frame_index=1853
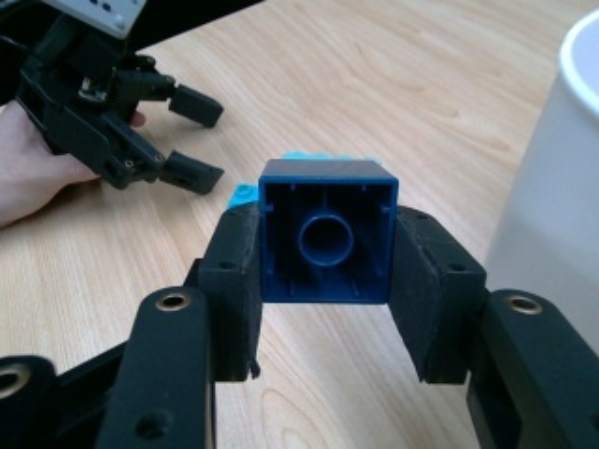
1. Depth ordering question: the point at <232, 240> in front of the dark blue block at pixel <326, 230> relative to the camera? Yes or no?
yes
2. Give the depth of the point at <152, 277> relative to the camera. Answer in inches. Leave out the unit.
10.2
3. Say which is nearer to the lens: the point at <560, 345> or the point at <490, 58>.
point at <560, 345>
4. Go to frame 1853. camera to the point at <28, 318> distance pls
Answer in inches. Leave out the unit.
9.9
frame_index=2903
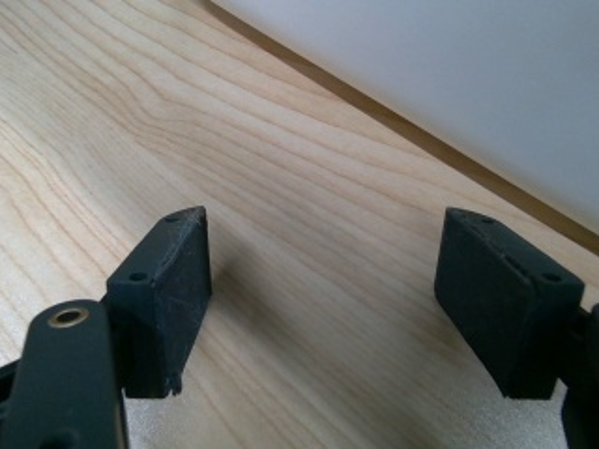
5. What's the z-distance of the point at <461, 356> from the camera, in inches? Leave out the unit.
3.9
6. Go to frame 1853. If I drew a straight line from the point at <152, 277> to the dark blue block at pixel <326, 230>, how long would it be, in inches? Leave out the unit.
7.2
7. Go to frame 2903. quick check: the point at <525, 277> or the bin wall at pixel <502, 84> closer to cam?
point at <525, 277>
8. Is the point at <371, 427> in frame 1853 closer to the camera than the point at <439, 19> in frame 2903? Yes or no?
no
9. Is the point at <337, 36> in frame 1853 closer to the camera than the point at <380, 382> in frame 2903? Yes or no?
no
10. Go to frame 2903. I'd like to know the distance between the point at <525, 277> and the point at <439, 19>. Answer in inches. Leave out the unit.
2.6
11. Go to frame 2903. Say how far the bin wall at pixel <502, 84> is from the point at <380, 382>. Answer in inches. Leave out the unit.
3.0
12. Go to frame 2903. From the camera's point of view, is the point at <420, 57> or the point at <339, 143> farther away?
point at <339, 143>
